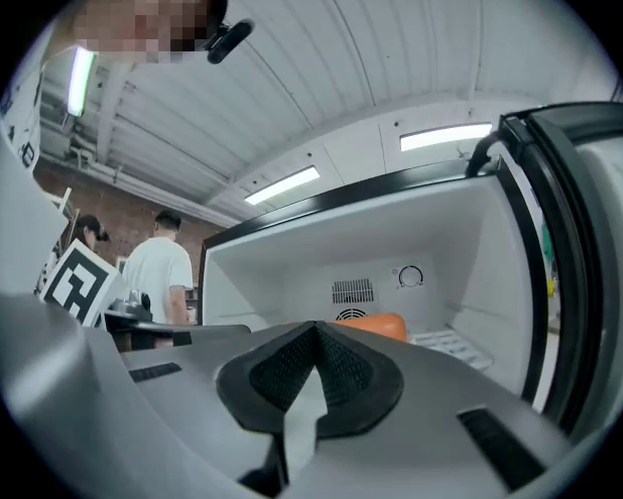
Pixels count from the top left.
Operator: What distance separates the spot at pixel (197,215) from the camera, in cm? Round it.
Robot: 241cm
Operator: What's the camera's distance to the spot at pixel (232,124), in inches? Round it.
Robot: 50in
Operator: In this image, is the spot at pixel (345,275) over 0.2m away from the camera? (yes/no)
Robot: yes
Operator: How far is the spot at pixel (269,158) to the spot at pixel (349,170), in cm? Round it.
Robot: 121cm
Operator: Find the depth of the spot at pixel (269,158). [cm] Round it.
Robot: 169cm
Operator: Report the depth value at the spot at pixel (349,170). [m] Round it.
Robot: 2.17m
